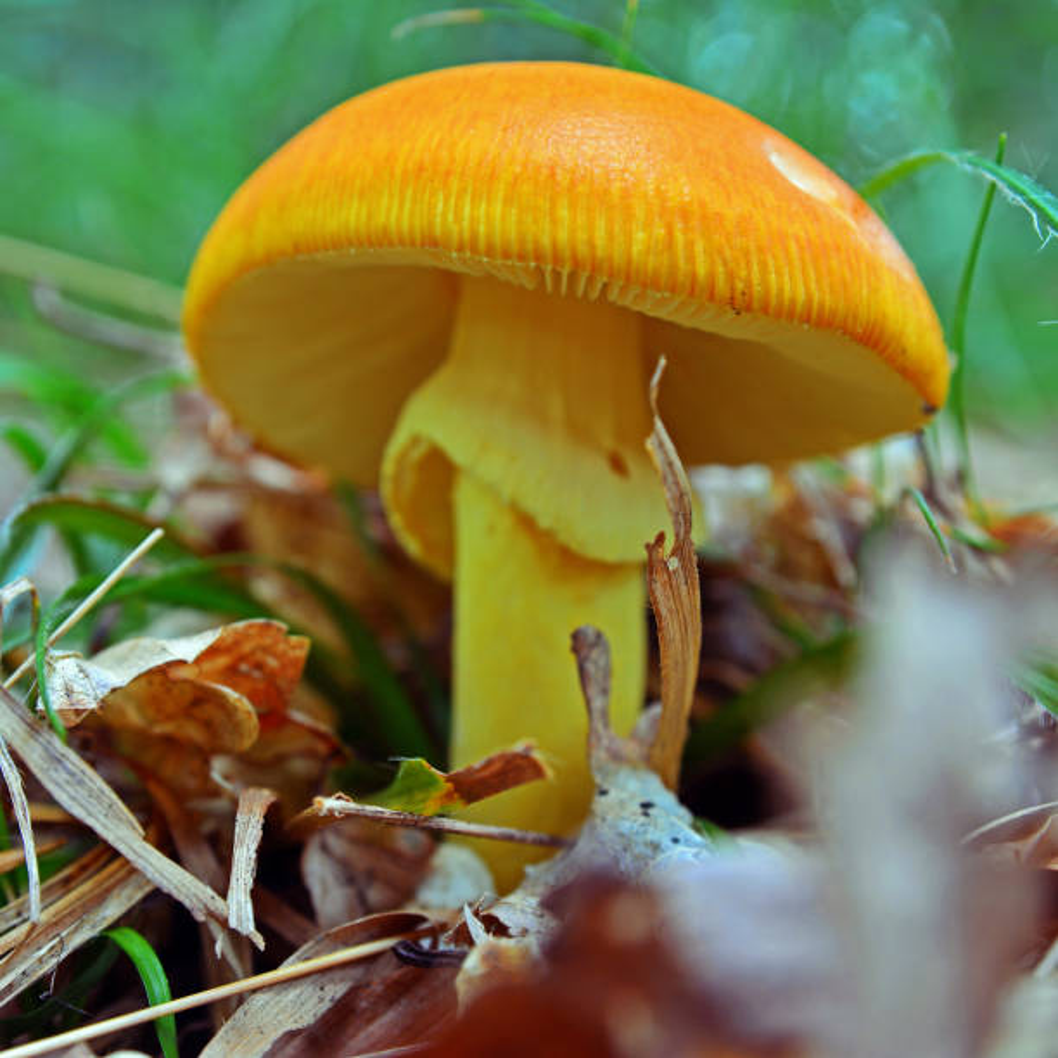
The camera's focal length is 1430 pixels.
Query: What is the longest measurement of the dry brown leaf near (671, 600) (centimeters)? No need to be exact.
Result: 5 cm
Query: Am I right that the mushroom is wider than 6.8 cm? Reply YES or NO.
Result: YES
Query: Tell me how long the yellow mushroom stem near (533, 528) is, end to end. I need it in centimeters. No need to be exact.
Result: 8 cm
